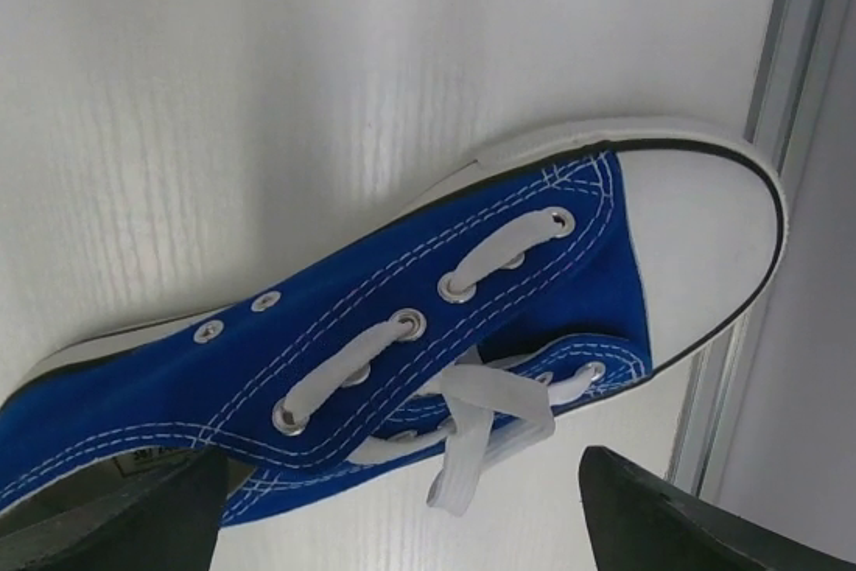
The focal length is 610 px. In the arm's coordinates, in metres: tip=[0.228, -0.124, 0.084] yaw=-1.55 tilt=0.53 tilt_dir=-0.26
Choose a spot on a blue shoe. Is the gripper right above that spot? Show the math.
Blue shoe: pixel (592, 251)
Where the gripper would land: (386, 406)
Offset right in the picture ≈ 0.054 m
Offset up in the picture ≈ 0.046 m
Picture right, in the arm's axes = (cos(yaw), sin(yaw)) = (cos(-1.55), sin(-1.55)) = (0.021, -1.000)
Picture up, in the arm's axes = (-sin(yaw), cos(yaw)) = (1.000, 0.021)
Move = offset right × picture right + offset up × picture up = 0.054 × (0.021, -1.000) + 0.046 × (1.000, 0.021) = (0.047, -0.053) m
Goal = tip + move = (0.228, -0.124) + (0.047, -0.053) = (0.275, -0.177) m
Length of the move = √(0.047² + (-0.053)²) = 0.071 m
Lined up (within 0.02 m)? 0.071 ≥ 0.02, so no
